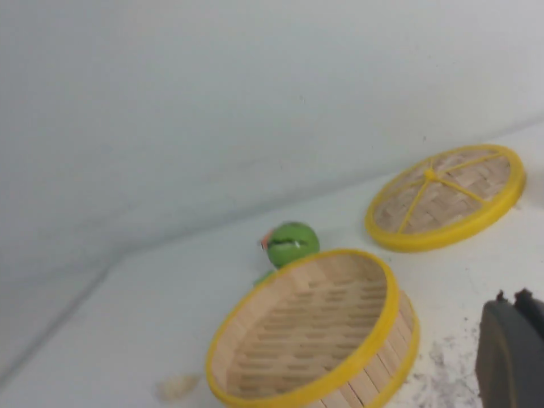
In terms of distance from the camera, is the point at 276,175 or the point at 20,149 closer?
the point at 276,175

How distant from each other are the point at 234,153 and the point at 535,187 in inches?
21.31

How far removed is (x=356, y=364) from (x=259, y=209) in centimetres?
61.1

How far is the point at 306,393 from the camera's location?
0.444 m

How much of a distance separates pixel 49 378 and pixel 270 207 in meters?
0.489

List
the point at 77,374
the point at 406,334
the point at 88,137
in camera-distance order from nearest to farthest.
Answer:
the point at 406,334 → the point at 77,374 → the point at 88,137

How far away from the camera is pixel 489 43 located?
0.705 meters

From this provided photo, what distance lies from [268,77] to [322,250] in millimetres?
304

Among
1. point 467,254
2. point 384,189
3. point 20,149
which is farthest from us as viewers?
point 20,149

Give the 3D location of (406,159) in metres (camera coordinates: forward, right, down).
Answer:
(0.852, 0.225, -0.075)

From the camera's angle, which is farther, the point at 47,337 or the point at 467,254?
the point at 47,337

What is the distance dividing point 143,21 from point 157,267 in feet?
1.584

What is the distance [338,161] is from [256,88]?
0.187 meters

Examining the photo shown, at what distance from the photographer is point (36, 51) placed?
0.995 metres

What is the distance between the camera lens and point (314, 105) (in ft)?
2.802

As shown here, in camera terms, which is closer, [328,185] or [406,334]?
[406,334]

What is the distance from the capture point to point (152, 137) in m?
1.019

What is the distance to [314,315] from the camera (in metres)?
0.586

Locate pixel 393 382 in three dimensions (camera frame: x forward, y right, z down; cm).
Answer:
(46.7, 11.2, 16.5)

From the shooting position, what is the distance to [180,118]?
96.6 centimetres

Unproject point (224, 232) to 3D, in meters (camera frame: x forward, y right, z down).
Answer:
(1.050, -0.095, 0.057)

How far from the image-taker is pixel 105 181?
113.6 centimetres

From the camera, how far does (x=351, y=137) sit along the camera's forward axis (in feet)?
2.834
